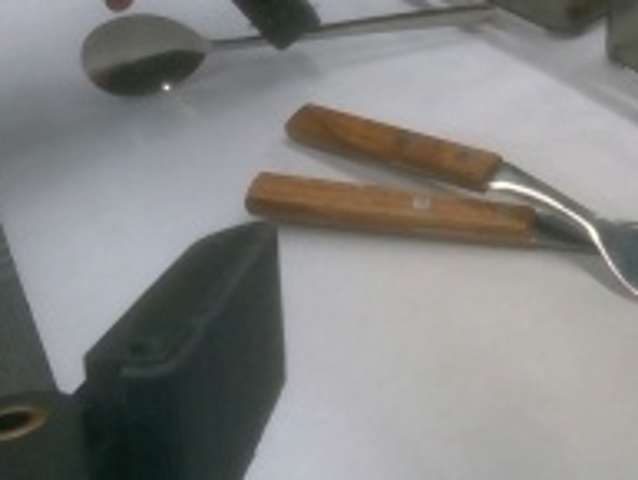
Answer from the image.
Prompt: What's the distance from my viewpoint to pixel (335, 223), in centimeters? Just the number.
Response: 24.5

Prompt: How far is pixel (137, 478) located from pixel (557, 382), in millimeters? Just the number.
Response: 143

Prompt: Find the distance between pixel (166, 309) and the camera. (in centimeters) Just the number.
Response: 8.1

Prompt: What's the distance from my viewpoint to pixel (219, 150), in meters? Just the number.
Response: 0.301

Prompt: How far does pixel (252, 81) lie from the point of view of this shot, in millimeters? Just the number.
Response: 337

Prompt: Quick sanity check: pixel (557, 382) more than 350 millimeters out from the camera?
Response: Nope.

